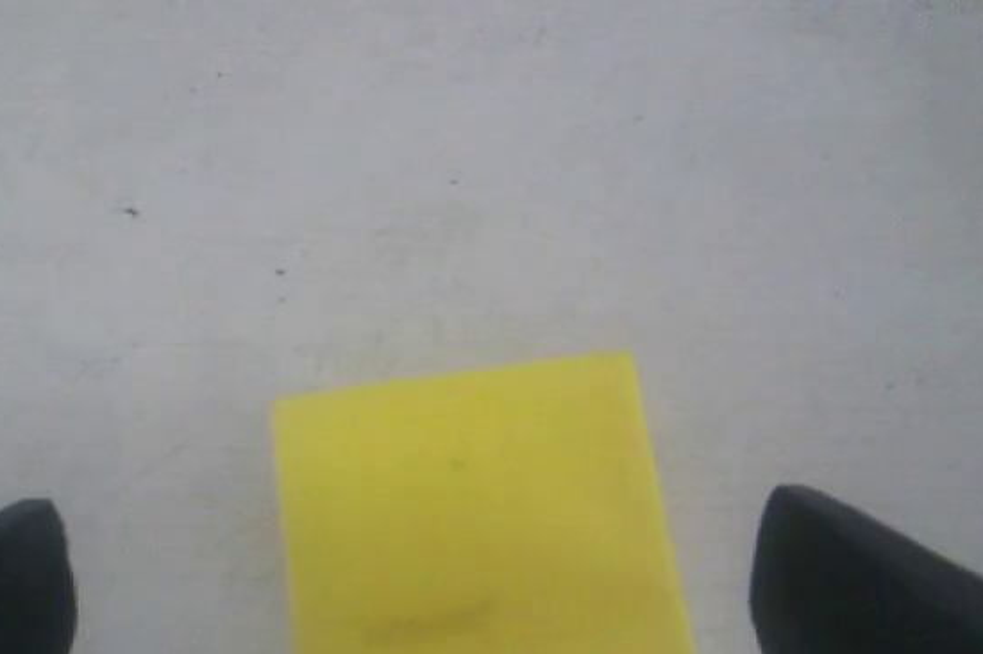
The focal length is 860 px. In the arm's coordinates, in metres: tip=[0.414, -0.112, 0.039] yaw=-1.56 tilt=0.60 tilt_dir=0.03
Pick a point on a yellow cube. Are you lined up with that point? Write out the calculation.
Yellow cube: at (487, 606)
Where the gripper would land, going straight down: (402, 593)
Offset right in the picture: about 0.014 m
Offset up in the picture: about -0.001 m
Picture right, in the arm's axes = (cos(yaw), sin(yaw)) = (cos(-1.56), sin(-1.56)) = (0.011, -1.000)
Picture up, in the arm's axes = (-sin(yaw), cos(yaw)) = (1.000, 0.011)
Move = offset right * picture right + offset up * picture up = 0.014 * (0.011, -1.000) + (-0.001) * (1.000, 0.011) = (-0.001, -0.014) m
Target = tip + move = (0.414, -0.112) + (-0.001, -0.014) = (0.413, -0.126) m
Length of the move = sqrt((-0.001)^2 + (-0.014)^2) = 0.014 m
Lined up (within 0.02 m)? 0.014 < 0.02, so yes
